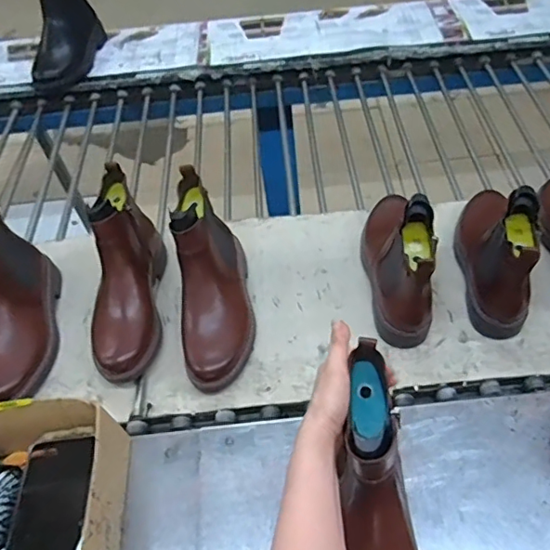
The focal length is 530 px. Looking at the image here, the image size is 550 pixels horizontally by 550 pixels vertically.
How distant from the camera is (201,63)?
3.923ft

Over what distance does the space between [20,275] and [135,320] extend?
6.83 inches

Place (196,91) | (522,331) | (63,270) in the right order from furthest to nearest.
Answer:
(196,91) → (63,270) → (522,331)

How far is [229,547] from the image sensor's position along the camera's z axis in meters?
0.56

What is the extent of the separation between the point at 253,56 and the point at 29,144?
537 millimetres

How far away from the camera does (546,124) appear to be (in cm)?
98.5

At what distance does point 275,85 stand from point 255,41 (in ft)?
0.39

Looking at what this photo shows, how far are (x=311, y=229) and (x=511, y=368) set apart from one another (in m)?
0.38

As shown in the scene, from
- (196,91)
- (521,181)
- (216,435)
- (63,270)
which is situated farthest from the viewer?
(196,91)

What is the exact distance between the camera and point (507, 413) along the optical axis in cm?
61.3

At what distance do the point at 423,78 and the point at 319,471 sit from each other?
960mm

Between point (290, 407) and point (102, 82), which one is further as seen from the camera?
point (102, 82)

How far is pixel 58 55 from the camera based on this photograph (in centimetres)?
116.6

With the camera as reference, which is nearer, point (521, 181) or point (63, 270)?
point (63, 270)

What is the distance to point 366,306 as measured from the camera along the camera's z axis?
77.4 centimetres

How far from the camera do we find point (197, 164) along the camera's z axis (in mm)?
1164

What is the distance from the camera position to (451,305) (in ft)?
2.48

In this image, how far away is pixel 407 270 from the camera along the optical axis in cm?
61.8

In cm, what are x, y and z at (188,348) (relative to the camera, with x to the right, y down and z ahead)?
(-11.3, 9.7, 70.8)

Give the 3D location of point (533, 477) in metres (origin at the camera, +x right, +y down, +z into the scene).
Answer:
(0.288, 0.225, 0.565)

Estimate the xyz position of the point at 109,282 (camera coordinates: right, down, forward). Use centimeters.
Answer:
(-22.1, 1.1, 73.5)

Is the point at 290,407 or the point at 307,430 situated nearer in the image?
the point at 307,430

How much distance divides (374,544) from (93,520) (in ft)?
0.86
